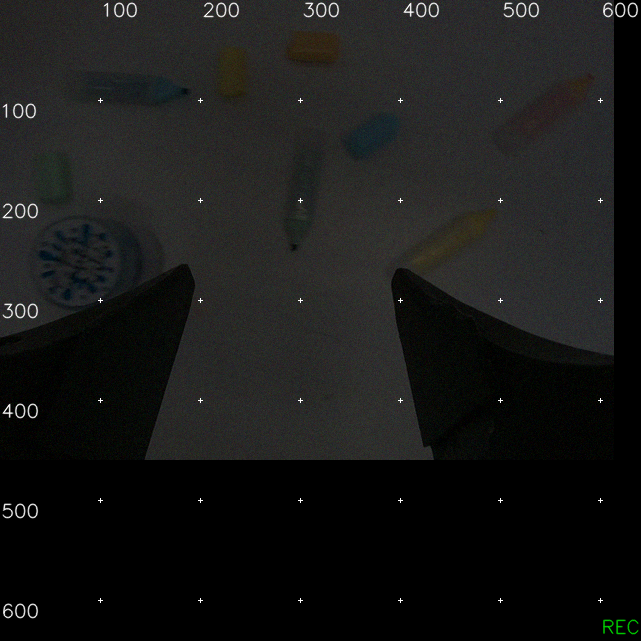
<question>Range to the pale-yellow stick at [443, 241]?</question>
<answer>12.3in</answer>
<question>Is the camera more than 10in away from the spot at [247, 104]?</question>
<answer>yes</answer>
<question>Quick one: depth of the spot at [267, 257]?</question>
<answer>12.6in</answer>
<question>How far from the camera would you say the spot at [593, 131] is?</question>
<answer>13.1in</answer>
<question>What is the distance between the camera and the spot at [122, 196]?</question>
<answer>12.6in</answer>
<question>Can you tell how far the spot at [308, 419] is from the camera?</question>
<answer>12.3in</answer>
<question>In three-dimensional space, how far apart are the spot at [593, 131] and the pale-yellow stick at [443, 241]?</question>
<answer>6.9in</answer>
